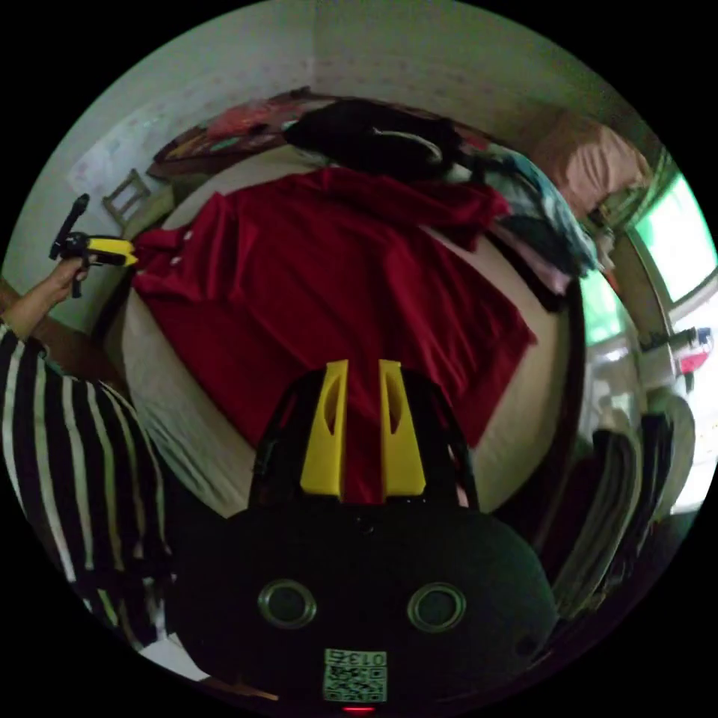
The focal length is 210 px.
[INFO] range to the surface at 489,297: 0.288 m
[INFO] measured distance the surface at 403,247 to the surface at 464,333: 0.163 m
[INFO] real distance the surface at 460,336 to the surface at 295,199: 0.384 m
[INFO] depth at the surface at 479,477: 0.238 m
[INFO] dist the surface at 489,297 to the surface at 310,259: 0.281 m
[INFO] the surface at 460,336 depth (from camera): 0.276 m
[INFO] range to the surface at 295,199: 0.320 m
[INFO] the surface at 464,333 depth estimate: 0.277 m
